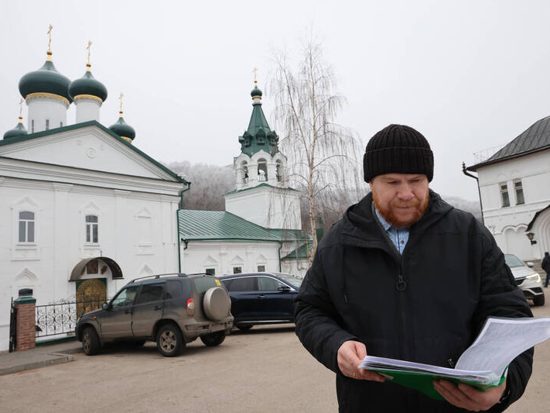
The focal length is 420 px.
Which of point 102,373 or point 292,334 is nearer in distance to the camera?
point 102,373

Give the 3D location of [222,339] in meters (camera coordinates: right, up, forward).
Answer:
(-1.34, -3.40, 10.80)

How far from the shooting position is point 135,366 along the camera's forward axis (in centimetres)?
889

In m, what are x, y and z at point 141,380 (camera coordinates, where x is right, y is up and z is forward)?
(-2.34, -3.04, 7.42)

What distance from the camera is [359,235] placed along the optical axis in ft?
6.37

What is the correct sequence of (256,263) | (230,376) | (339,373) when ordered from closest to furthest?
(339,373) → (230,376) → (256,263)

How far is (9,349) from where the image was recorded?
40.1 feet

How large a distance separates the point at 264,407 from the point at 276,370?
2000 millimetres

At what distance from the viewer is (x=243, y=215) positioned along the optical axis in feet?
113

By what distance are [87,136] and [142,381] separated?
43.2ft

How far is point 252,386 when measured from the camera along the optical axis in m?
6.42

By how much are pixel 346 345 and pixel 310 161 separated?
16.3m

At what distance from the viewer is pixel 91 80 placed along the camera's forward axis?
22.2 meters

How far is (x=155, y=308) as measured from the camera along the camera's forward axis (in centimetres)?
1023

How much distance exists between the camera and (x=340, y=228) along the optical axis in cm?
205

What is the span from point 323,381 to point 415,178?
5.28m

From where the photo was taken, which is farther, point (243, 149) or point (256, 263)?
point (243, 149)

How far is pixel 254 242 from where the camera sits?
90.2 ft

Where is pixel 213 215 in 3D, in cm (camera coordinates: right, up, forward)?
(-446, -67, 3051)

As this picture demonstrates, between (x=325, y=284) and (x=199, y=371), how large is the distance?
658 centimetres

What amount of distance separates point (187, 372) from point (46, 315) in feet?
30.9

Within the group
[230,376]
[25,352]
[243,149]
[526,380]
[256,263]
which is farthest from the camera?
[243,149]

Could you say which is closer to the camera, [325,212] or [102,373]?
[102,373]
